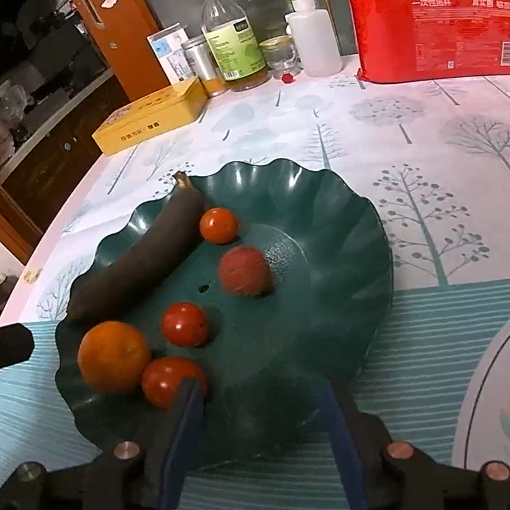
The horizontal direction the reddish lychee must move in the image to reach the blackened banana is left.
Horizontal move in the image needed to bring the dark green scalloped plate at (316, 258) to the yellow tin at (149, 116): left.
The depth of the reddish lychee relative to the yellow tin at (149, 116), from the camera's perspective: closer.
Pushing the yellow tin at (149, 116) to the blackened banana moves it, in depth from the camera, closer
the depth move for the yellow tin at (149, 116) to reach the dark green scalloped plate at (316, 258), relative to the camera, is closer
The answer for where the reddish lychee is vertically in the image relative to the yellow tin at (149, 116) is down.
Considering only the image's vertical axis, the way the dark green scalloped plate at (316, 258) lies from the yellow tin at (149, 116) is down.
